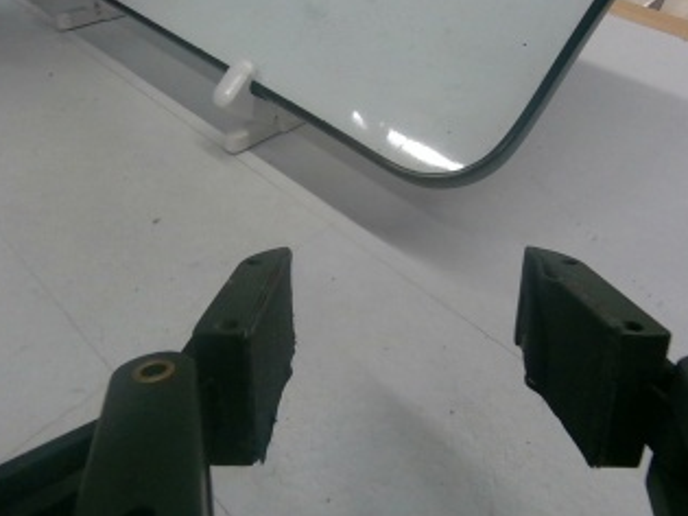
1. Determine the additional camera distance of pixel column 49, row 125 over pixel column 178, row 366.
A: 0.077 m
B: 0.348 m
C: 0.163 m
C
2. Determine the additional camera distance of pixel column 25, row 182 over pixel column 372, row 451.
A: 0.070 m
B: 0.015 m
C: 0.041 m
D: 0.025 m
A
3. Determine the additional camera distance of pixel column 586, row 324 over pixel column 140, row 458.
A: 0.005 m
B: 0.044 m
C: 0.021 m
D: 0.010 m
C
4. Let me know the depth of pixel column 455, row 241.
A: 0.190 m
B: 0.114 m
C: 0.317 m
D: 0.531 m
A
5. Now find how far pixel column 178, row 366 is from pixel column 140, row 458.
0.017 m.
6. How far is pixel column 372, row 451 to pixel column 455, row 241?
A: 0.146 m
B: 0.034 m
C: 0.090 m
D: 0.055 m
C
